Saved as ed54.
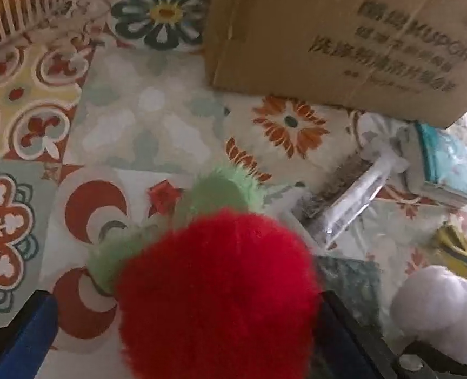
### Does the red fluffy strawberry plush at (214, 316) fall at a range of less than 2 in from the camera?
Nope

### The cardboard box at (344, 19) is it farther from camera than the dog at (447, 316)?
Yep

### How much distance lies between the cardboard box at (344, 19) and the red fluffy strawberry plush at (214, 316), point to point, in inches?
6.3 in

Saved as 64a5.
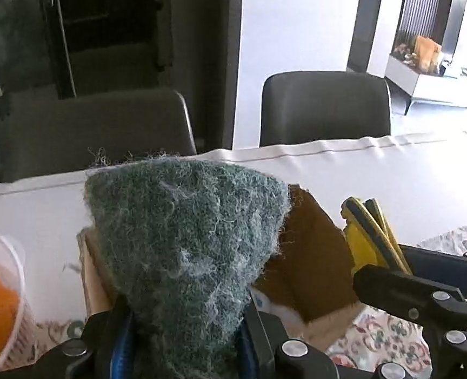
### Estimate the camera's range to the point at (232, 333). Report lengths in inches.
3.4 in

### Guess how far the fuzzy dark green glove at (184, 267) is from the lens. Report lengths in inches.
3.3 in

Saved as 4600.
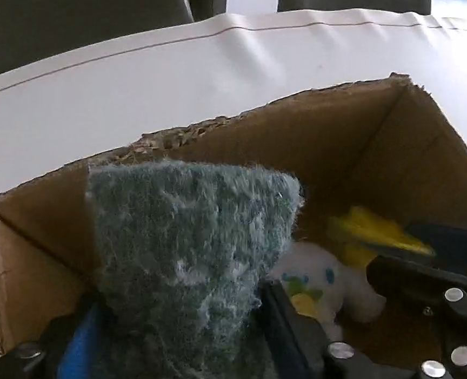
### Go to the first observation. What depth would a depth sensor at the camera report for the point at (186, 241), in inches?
3.9 in

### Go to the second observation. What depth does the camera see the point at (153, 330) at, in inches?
3.3 in

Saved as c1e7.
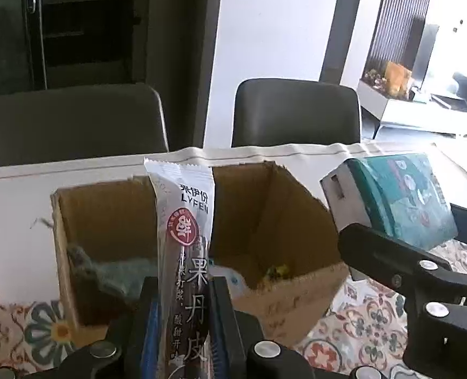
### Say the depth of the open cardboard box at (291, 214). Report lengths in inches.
13.7 in

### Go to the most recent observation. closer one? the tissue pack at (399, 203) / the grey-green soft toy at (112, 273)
The tissue pack

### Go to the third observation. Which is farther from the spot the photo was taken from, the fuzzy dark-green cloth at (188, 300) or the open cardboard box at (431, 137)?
The open cardboard box

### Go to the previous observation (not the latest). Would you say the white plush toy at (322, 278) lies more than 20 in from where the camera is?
Nope

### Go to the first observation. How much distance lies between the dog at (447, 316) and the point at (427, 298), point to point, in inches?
0.7 in

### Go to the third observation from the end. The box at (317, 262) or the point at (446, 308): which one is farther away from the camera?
The box at (317, 262)

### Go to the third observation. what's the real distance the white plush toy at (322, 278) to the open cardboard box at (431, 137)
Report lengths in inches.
4.3 in

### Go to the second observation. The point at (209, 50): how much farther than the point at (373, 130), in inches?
29.5 in

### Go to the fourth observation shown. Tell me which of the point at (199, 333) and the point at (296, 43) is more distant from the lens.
The point at (296, 43)

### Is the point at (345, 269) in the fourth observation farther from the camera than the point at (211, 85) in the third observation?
Nope

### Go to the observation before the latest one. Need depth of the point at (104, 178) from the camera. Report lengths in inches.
3.5 in

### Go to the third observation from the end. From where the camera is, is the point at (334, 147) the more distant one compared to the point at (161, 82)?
Nope

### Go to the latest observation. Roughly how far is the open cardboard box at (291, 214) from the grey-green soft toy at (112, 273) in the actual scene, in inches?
7.5 in

